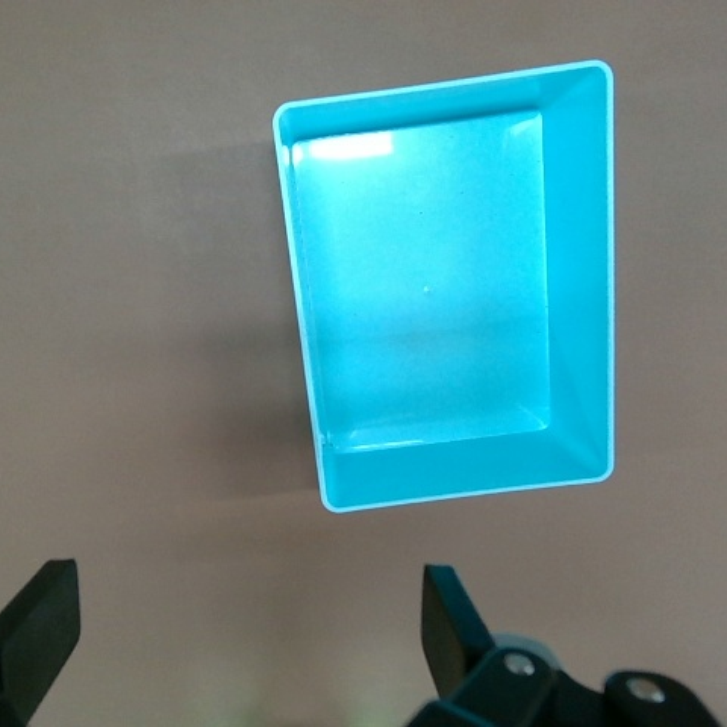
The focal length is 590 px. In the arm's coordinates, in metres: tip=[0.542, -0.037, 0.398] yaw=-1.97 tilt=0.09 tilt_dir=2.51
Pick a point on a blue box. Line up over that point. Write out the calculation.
Blue box: at (450, 205)
Going straight down, the gripper lands at: (287, 344)
Offset right in the image ≈ 0.147 m
Offset up in the image ≈ 0.124 m
Image right, in the arm's axes = (cos(yaw), sin(yaw)) = (cos(-1.97), sin(-1.97)) = (-0.389, -0.921)
Image up, in the arm's axes = (-sin(yaw), cos(yaw)) = (0.921, -0.389)
Move = offset right * image right + offset up * image up = 0.147 * (-0.389, -0.921) + 0.124 * (0.921, -0.389) = (0.057, -0.184) m
New position = tip + move = (0.542, -0.037) + (0.057, -0.184) = (0.599, -0.221) m
Distance to move = sqrt(0.057^2 + (-0.184)^2) = 0.193 m
Lined up to begin with (within 0.02 m)? 0.193 >= 0.02, so no
